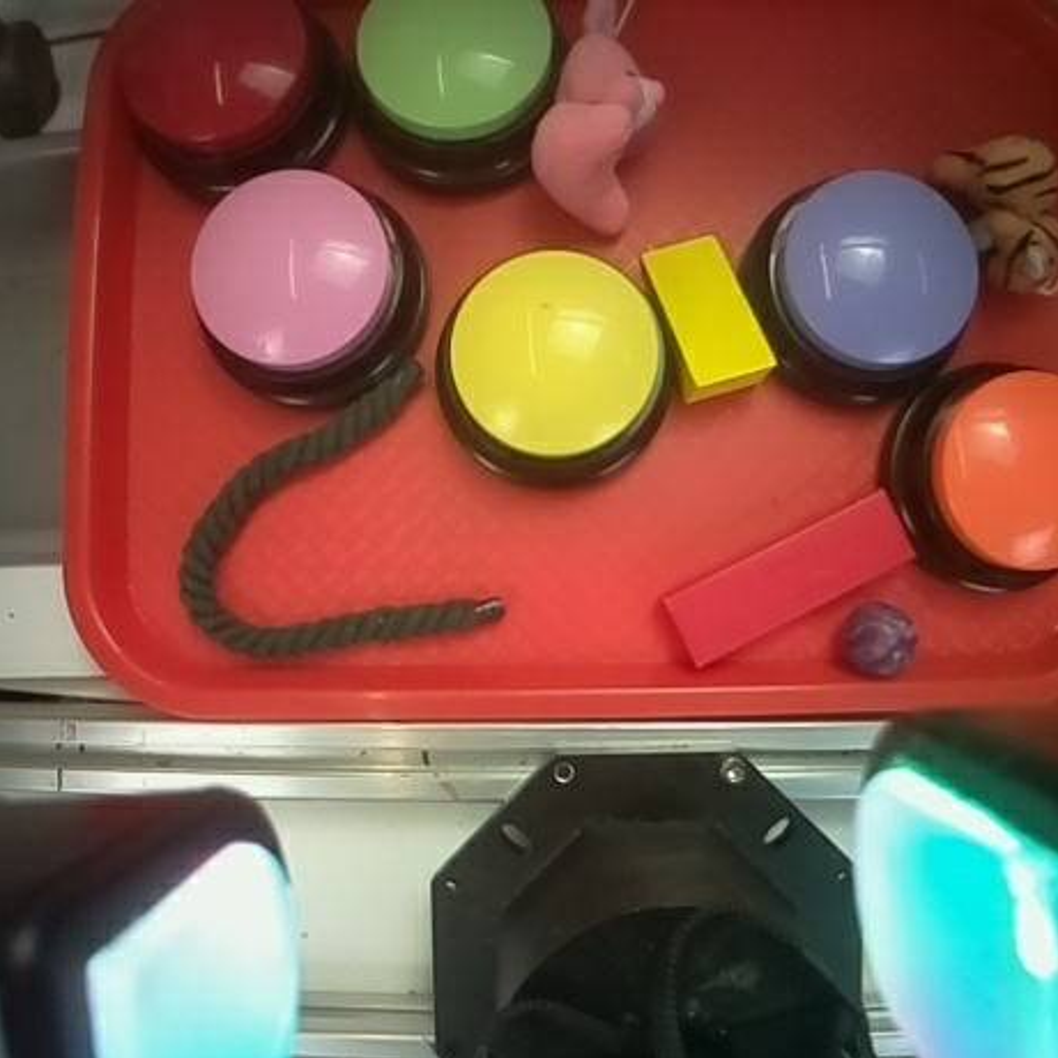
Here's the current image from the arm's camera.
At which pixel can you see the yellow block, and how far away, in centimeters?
(707, 316), 27.6cm
